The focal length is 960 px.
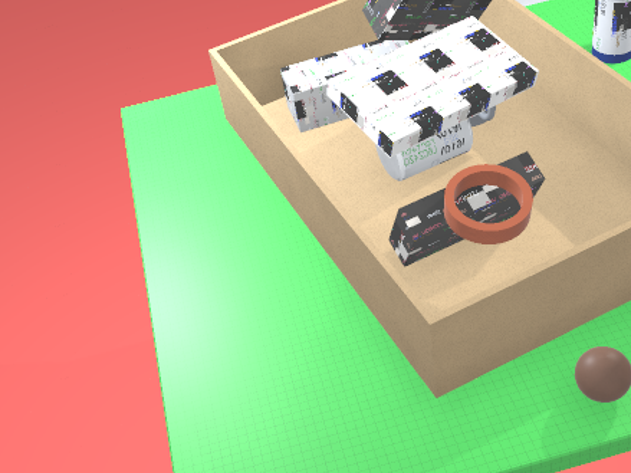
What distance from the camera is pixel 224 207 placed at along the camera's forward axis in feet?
4.227

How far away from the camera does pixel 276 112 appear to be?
142.0 cm

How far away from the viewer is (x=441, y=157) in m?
1.249

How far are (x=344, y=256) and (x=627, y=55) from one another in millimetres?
567

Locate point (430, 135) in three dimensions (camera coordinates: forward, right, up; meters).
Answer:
(1.179, 0.141, 0.123)

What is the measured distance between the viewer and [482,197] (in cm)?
110.4

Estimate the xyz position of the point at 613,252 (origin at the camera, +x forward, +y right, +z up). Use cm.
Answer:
(100.4, 31.0, -1.6)

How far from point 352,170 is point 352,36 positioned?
0.248 m

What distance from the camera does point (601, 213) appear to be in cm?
117.7

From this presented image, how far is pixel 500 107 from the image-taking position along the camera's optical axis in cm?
135.5

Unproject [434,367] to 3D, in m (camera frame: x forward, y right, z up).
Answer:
(0.983, 0.122, -0.134)

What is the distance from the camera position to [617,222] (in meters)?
1.163

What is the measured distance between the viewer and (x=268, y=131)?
1222 millimetres

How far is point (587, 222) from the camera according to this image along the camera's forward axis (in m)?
1.170
